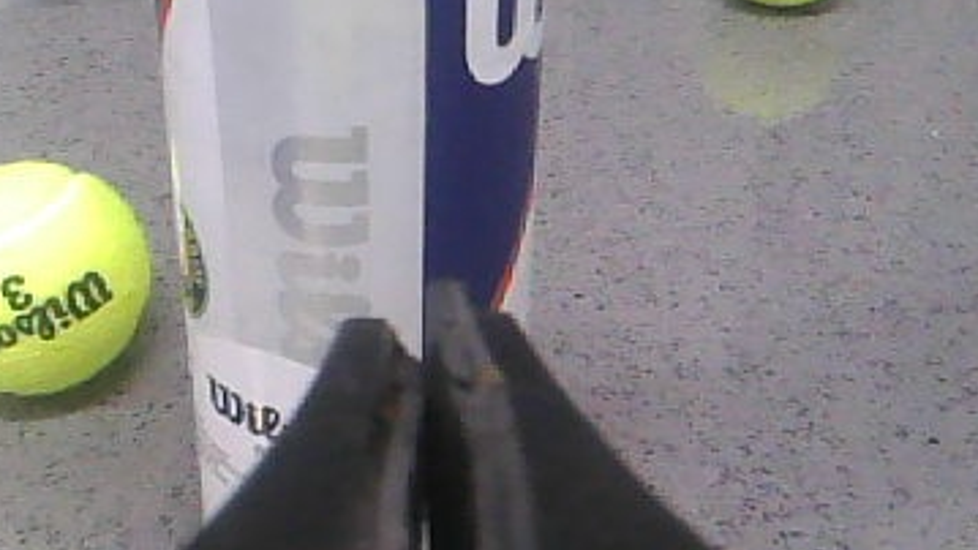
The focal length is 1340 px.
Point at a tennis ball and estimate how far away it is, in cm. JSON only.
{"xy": [31, 254], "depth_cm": 36.6}
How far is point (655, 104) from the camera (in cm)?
55.5
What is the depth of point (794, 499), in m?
0.364
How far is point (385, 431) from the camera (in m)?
0.091
